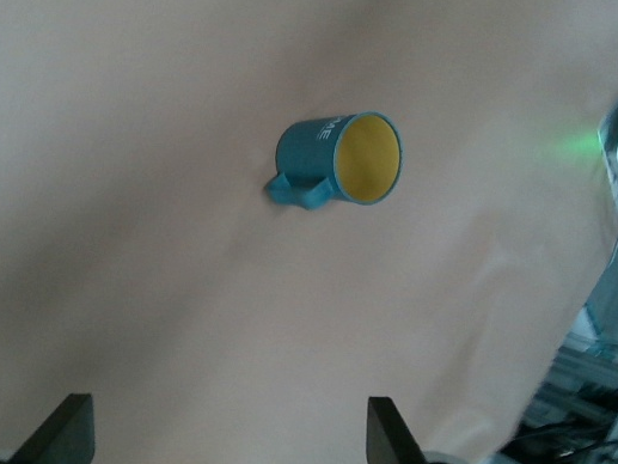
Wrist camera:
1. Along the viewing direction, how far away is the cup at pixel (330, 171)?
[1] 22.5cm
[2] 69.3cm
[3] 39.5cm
[3] 39.5cm
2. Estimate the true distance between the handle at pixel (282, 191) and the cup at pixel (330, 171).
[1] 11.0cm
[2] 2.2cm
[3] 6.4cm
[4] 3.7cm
[3] 6.4cm
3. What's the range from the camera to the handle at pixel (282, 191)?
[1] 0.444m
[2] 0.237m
[1] 0.444m
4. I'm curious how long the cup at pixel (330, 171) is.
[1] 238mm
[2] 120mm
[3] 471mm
[2] 120mm
